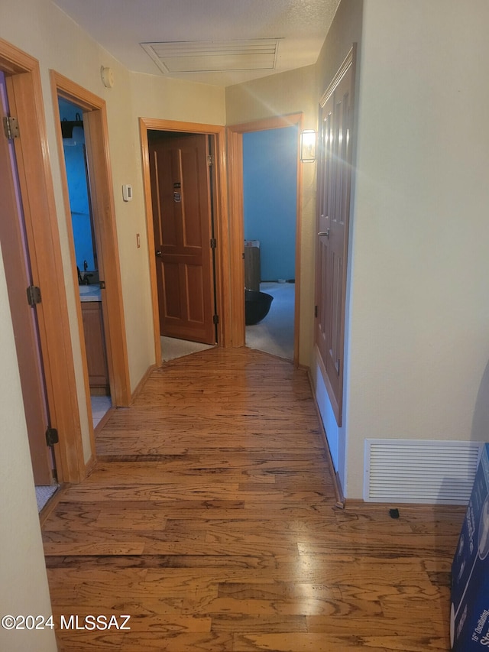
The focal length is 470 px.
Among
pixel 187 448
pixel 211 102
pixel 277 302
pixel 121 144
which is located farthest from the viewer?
pixel 277 302

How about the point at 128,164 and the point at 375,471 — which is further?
the point at 128,164

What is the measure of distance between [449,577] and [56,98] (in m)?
2.74

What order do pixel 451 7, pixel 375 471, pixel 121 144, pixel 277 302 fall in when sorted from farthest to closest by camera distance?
pixel 277 302 → pixel 121 144 → pixel 375 471 → pixel 451 7

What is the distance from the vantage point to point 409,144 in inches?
74.2

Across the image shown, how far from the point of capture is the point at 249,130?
13.4 feet

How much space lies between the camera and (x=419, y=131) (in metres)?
1.87

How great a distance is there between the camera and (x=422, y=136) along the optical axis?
1875mm

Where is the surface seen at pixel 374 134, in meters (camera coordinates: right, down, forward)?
(0.52, -0.76, 1.88)

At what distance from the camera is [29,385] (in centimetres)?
236

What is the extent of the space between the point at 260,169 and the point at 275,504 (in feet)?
20.4

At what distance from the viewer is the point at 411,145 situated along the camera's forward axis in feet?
6.19

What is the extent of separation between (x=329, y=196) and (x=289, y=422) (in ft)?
4.83

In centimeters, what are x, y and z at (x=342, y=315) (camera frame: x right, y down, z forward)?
(47, -5, 225)

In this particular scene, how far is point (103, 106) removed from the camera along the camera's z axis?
115 inches

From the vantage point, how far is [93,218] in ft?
10.4

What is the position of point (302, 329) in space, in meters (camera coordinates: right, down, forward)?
(0.49, 0.03, 3.95)

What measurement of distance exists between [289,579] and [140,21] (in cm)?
284

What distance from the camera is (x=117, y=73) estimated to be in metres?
3.23

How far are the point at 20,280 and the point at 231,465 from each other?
147 cm

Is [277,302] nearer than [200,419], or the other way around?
[200,419]

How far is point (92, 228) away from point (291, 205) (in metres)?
4.69

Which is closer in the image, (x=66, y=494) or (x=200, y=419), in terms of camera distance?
(x=66, y=494)
